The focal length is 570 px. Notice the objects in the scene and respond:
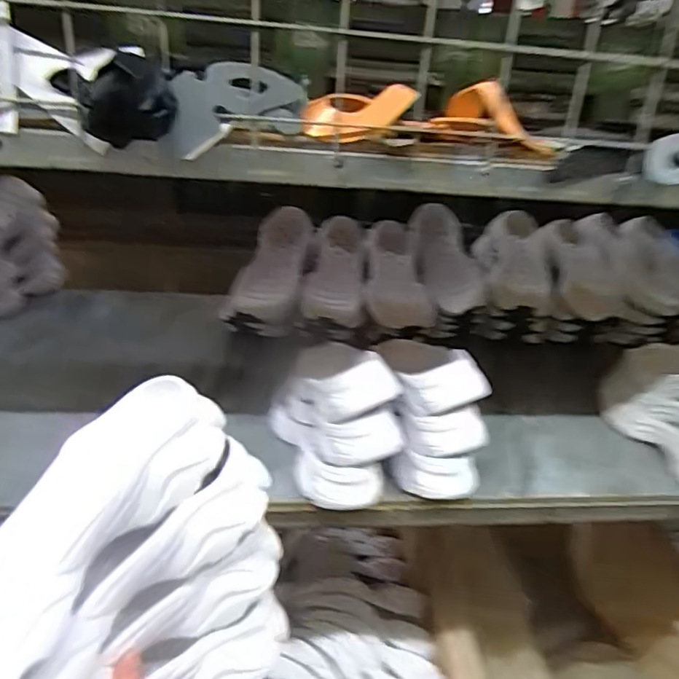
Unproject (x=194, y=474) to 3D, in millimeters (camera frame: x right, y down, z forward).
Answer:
(-94, 88, 370)

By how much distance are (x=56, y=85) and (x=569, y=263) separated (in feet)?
3.188

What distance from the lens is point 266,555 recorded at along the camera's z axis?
0.429m

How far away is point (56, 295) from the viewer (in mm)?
1075

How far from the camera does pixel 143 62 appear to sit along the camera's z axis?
16.24 inches

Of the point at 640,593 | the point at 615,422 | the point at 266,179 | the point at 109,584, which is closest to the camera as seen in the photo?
the point at 109,584

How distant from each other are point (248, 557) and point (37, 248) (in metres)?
0.912

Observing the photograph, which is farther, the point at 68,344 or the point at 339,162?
the point at 68,344

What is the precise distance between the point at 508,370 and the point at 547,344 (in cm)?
8.7

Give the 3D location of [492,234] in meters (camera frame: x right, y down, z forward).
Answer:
(0.321, -0.219, 1.191)

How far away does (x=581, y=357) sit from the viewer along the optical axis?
1075 millimetres

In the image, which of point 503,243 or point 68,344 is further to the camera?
point 503,243

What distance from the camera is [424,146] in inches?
19.36

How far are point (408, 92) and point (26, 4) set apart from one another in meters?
0.286

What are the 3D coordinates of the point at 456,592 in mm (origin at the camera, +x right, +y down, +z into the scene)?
(246, 533, 1198)

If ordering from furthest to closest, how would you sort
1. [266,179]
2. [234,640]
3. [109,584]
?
[266,179] → [234,640] → [109,584]

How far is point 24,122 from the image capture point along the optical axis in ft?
1.449

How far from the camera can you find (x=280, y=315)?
94.5 centimetres

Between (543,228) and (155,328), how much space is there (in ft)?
2.584

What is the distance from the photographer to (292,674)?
873mm

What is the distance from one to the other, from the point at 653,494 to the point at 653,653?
0.592m

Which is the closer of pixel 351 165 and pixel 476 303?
pixel 351 165

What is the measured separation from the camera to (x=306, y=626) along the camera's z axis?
0.944m
